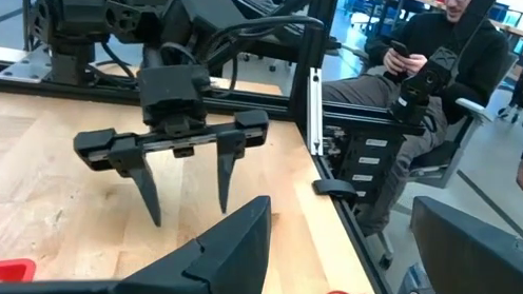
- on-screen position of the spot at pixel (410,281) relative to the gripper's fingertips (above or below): Below.
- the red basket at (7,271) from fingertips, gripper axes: Left: 19.6 centimetres, then down: 8.6 centimetres, then forward: 7.1 centimetres.
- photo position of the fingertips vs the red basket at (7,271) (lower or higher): Higher.
